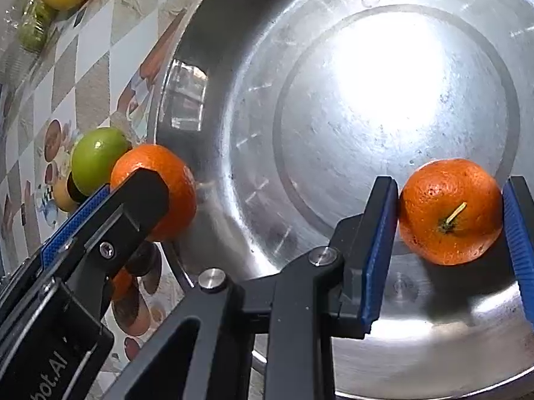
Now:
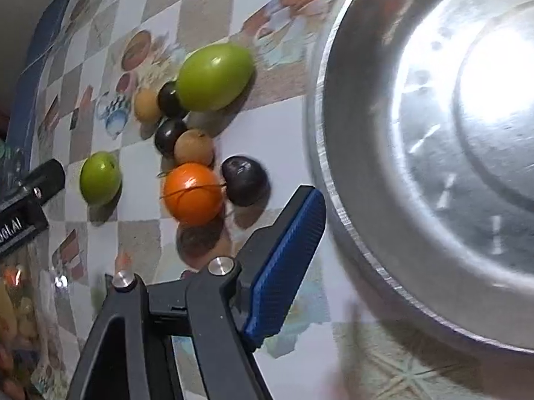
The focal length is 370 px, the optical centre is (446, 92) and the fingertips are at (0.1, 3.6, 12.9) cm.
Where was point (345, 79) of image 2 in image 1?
[177, 146]
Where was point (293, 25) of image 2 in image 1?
[150, 96]
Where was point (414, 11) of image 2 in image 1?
[236, 59]
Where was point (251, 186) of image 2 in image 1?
[141, 258]
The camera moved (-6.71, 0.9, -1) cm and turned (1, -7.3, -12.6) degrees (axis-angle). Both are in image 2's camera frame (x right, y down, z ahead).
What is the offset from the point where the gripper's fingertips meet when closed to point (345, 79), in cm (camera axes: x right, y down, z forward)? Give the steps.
Same point in image 1: (177, 146)
Lens distortion: too large to triangulate
Depth by eye ≈ 17.1 cm
Right of the camera = (x - centre x) * depth / focal length = (345 - 446) * 17.1 / 370 = -4.7 cm
Down from the camera = (y - centre y) * depth / focal length = (79 - 92) * 17.1 / 370 = -0.6 cm
Offset = (right, down, depth) - fingertips = (-4.7, -0.6, 17.1) - (0.1, 3.6, 12.9) = (-4.8, -4.2, 4.2) cm
Would closing now pinch that exact spot? no
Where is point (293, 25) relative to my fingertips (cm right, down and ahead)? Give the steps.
Same point in image 1: (150, 96)
Lens distortion: too large to triangulate
Depth by eye ≈ 21.9 cm
Right of the camera ≈ -9.8 cm
Down from the camera ≈ -4.3 cm
Offset = (right, down, depth) - fingertips = (-9.8, -4.3, 21.9) - (0.1, 3.6, 12.9) = (-9.9, -7.9, 9.0) cm
Would closing now pinch that exact spot? no
